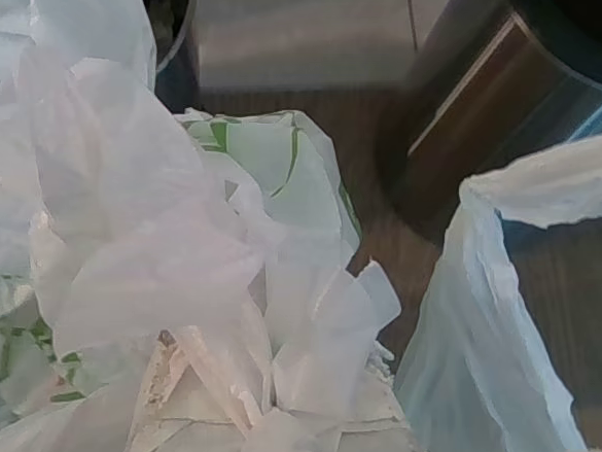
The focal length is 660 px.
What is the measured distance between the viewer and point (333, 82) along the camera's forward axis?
0.80 meters

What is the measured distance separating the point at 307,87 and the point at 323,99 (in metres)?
0.02

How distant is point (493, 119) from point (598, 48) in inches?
4.32

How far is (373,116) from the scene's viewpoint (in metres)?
0.79

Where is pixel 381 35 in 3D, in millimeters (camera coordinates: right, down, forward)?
(89, -222, 824)

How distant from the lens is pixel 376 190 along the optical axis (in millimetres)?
755

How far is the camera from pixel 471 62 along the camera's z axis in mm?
560

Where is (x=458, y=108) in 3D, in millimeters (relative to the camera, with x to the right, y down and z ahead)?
(129, -97, 598)

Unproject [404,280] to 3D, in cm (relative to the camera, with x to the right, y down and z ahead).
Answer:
(10.3, 5.8, 70.5)

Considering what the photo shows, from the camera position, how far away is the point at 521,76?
0.51 metres

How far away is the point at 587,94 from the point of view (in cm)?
47.7

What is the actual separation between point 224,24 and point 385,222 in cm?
30.3

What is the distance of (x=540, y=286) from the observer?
2.425 ft

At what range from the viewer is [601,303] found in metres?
0.75

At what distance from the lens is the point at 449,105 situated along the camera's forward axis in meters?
0.61

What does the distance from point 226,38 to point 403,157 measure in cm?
26.1
